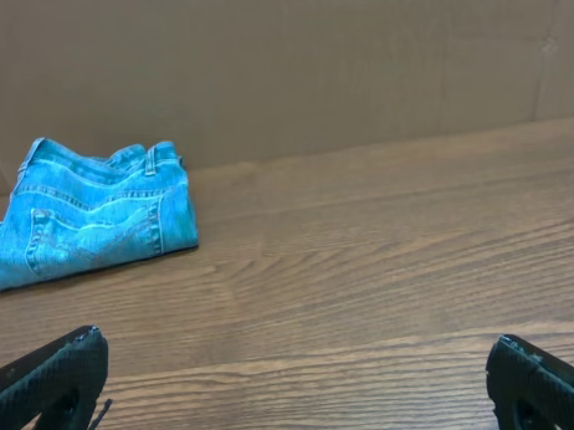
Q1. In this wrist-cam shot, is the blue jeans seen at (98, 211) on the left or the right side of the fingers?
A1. Left.

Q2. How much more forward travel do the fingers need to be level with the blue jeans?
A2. 32.4 centimetres.

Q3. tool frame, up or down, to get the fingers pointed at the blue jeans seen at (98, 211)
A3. Down.

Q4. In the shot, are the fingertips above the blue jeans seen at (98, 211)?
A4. No.

